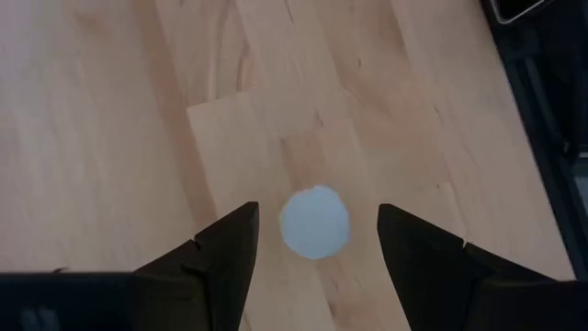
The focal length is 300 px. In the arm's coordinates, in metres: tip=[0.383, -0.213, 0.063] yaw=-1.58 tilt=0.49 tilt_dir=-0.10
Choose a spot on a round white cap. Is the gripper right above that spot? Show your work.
Round white cap: at (314, 221)
Going straight down, the gripper lands at: (321, 219)
Gap right in the picture ~ -0.003 m
Gap up in the picture ~ -0.001 m
Picture right, in the arm's axes = (cos(yaw), sin(yaw)) = (cos(-1.58), sin(-1.58)) = (-0.009, -1.000)
Picture up, in the arm's axes = (-sin(yaw), cos(yaw)) = (1.000, -0.009)
Move = gap right * picture right + gap up * picture up = -0.003 * (-0.009, -1.000) + (-0.001) * (1.000, -0.009) = (-0.001, 0.003) m
Goal = tip + move = (0.383, -0.213) + (-0.001, 0.003) = (0.382, -0.210) m
Length of the move = sqrt((-0.001)**2 + 0.003**2) = 0.003 m
Lined up (within 0.02 m)? 0.003 < 0.02, so yes
